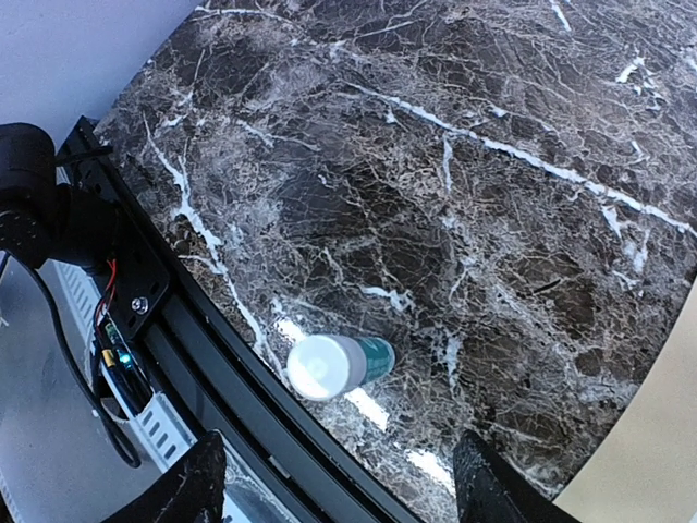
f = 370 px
Camera distance of pixel x=159, y=274?
=> 257 millimeters.
Is it the case that pixel x=657, y=357 is closer to the camera than pixel x=24, y=151? Reply YES or NO.
=> YES.
Which sits in front relative to the camera, pixel x=279, y=92 or pixel x=341, y=429?
=> Pixel x=341, y=429.
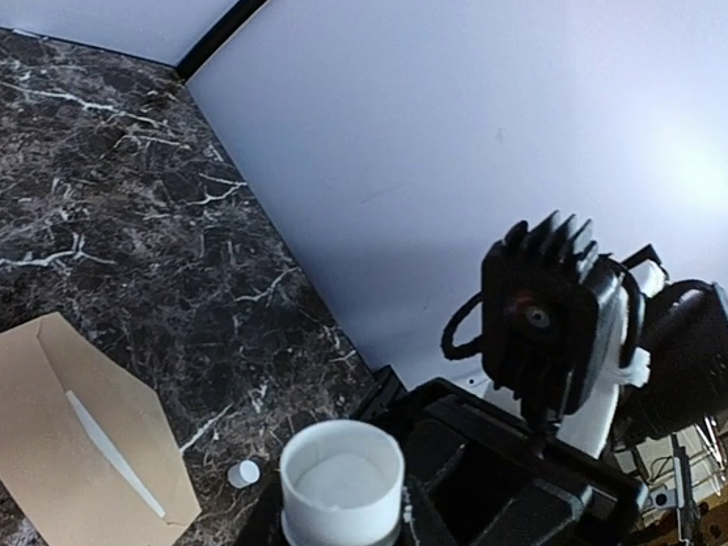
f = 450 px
Camera distance of pixel x=358, y=98?
=> 745 millimeters.
Is it the case that pixel x=283, y=89 is closer to the camera than pixel x=202, y=166? Reply YES or NO.
=> NO.
Which sits in front relative to the camera, pixel x=327, y=117 or pixel x=661, y=388?
=> Pixel x=661, y=388.
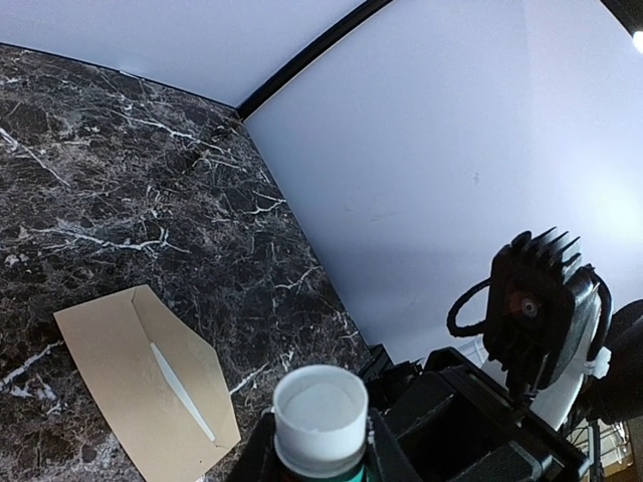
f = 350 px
Camera distance of pixel x=30, y=309?
=> 249 millimeters.
Is it the case that pixel x=419, y=33 is closer to the camera than pixel x=547, y=442? Reply YES or NO.
=> NO.
Which sits in front relative to the camera, pixel x=407, y=104 or pixel x=307, y=134?
=> Pixel x=407, y=104.
